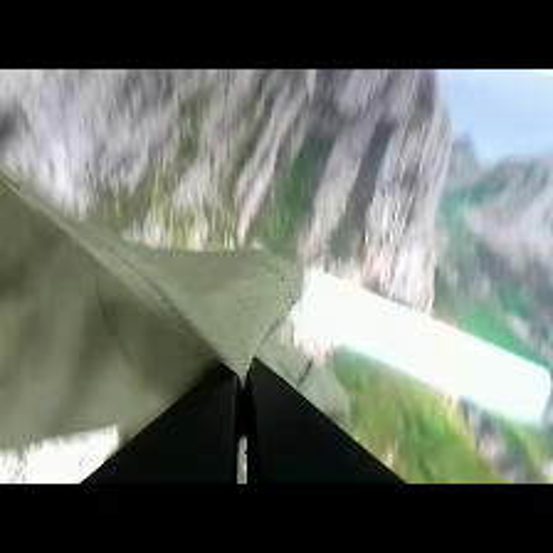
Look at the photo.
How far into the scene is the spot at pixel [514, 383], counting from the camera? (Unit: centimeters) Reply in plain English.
Relative to the camera, the spot at pixel [514, 383] sits at a depth of 56.4 centimeters.
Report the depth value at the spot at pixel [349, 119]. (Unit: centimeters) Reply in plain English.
The picture puts the spot at pixel [349, 119] at a depth of 66.3 centimeters.
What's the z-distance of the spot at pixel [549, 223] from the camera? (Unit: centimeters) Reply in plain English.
The depth at the spot at pixel [549, 223] is 58.9 centimeters.
